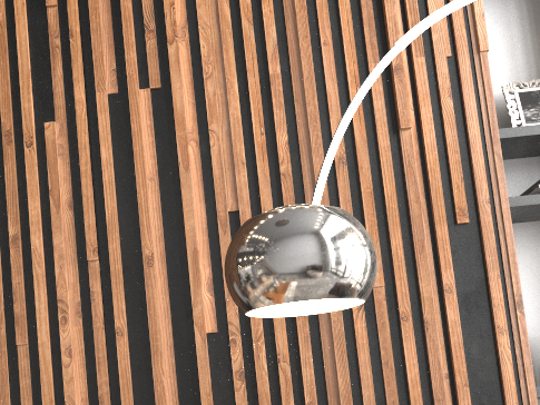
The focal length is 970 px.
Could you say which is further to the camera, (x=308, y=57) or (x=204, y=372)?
(x=308, y=57)

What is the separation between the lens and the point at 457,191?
380 centimetres

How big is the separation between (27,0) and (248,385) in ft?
5.80

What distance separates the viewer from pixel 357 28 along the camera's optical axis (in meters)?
3.95

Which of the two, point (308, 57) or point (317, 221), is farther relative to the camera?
point (308, 57)

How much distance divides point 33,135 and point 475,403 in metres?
1.95

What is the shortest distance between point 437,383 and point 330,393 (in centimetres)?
39

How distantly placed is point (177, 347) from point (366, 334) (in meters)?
0.70

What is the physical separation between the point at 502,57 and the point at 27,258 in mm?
2245

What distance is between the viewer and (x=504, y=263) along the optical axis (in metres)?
3.75

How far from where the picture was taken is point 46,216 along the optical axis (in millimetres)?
3713

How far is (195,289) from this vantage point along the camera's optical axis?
11.9ft

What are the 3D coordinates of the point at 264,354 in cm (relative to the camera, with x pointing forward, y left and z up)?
(360, 2, -56)

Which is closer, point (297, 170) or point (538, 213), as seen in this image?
point (297, 170)

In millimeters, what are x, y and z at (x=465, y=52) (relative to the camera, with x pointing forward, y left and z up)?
(3927, -736, 561)

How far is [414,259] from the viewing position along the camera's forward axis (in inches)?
147

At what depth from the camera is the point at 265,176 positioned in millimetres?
3769

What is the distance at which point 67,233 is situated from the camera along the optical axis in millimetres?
3692

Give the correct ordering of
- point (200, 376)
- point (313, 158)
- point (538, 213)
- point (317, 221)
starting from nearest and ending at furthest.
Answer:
point (317, 221), point (200, 376), point (313, 158), point (538, 213)

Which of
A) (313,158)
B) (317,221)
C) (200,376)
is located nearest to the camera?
(317,221)

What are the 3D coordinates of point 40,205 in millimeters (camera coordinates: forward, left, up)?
(3724, 887, -8)

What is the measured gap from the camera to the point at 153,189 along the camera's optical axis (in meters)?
3.75

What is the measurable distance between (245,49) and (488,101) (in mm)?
943
